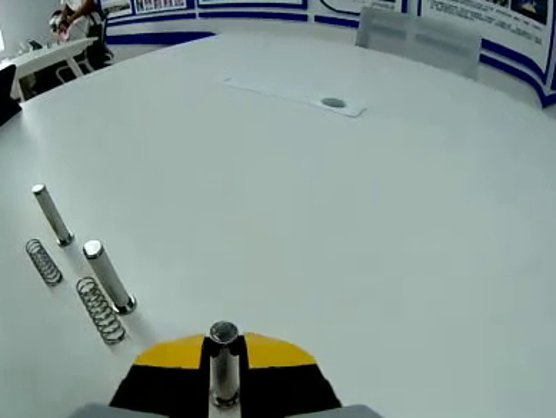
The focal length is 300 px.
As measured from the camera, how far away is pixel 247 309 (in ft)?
0.593

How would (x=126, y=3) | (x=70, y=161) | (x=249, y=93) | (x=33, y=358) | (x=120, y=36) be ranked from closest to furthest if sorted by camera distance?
(x=33, y=358)
(x=70, y=161)
(x=249, y=93)
(x=126, y=3)
(x=120, y=36)

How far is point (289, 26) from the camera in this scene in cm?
209.4

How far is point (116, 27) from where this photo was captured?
3.179 m

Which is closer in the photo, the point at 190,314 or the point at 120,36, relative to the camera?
the point at 190,314

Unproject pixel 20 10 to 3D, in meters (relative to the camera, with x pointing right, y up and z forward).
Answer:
(-3.390, 2.749, 2.293)

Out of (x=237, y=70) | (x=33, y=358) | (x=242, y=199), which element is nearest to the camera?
(x=33, y=358)

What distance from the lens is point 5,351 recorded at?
125 millimetres

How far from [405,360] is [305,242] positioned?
4.47 inches

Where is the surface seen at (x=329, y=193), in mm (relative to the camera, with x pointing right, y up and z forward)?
(47, 13, 273)

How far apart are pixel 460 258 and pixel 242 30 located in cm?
270.3

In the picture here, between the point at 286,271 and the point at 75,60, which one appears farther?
the point at 75,60

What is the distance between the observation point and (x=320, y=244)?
0.226m

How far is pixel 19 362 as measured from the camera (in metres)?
0.123

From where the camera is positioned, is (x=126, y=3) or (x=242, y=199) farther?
(x=126, y=3)

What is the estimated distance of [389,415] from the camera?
0.422 feet

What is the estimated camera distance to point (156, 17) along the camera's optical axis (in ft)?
8.977

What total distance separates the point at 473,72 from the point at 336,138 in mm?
738

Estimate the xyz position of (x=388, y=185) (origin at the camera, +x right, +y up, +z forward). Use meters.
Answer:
(0.110, 0.022, 0.287)

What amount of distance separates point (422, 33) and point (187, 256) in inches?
38.07

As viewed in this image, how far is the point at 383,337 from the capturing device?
0.548 ft

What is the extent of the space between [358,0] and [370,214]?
2.079m

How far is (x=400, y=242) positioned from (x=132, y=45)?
421.2 cm
